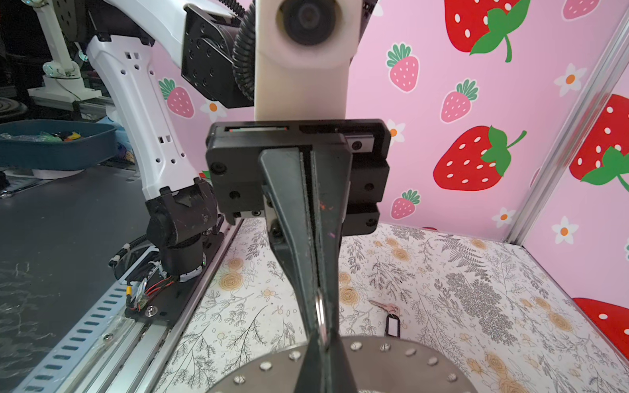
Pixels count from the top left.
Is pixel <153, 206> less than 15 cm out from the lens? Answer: No
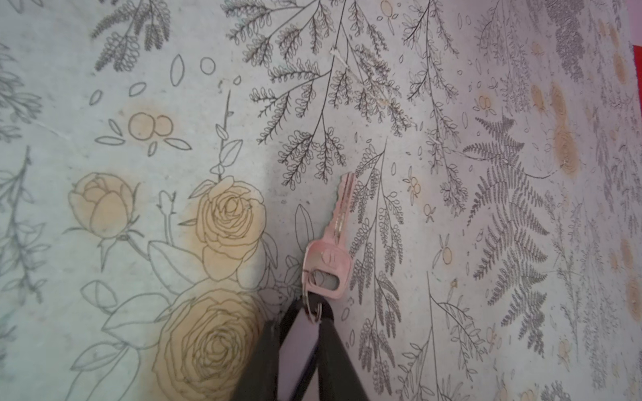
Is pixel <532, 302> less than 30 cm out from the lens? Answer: Yes
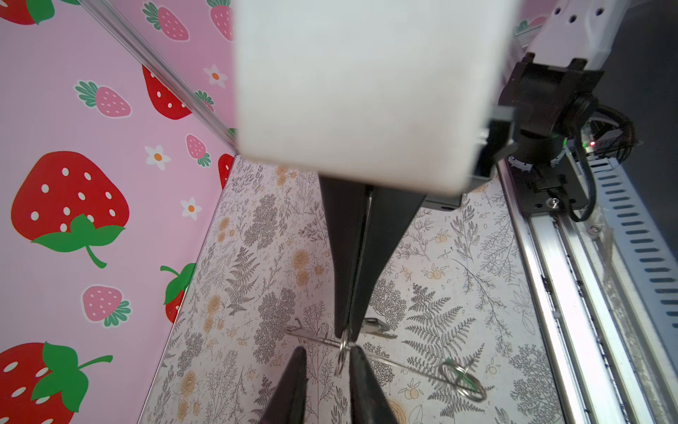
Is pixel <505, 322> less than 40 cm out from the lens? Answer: Yes
